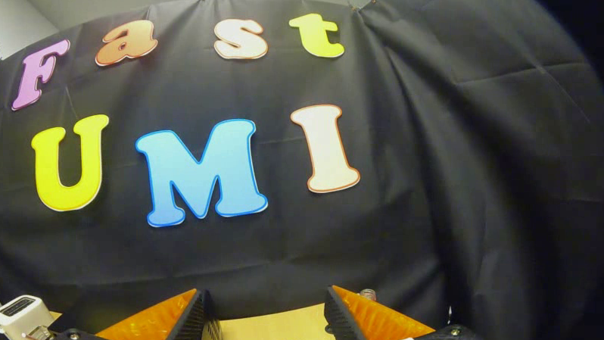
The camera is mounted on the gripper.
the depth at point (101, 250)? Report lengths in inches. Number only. 18.3
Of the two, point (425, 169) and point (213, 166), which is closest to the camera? point (213, 166)
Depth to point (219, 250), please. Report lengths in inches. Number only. 22.7
